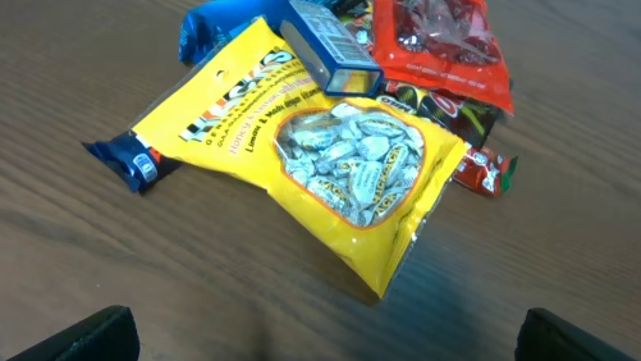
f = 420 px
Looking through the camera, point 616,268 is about 25.2 centimeters away.
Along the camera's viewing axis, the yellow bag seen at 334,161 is 22.2 centimeters out.
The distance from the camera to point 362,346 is 20.0 centimeters.
